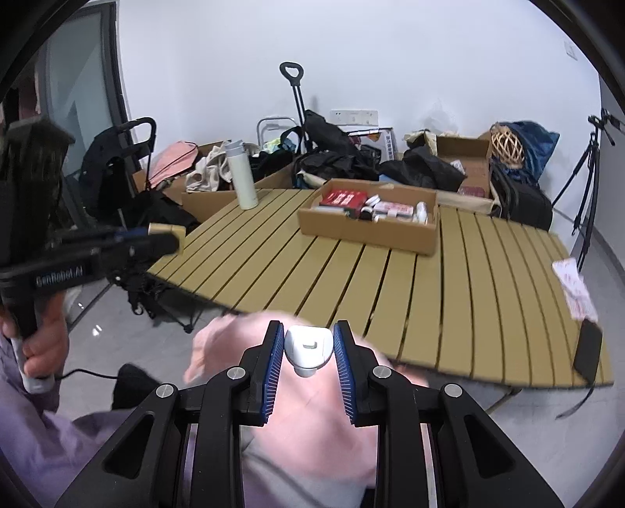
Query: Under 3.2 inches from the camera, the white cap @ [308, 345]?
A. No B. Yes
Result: A.
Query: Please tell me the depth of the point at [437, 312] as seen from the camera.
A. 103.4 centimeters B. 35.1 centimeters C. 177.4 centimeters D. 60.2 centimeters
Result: B.
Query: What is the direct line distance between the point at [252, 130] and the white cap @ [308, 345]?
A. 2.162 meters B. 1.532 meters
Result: B.
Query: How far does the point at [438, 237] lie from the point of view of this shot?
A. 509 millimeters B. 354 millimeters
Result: A.
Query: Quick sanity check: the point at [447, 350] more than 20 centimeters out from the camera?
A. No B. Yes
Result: B.
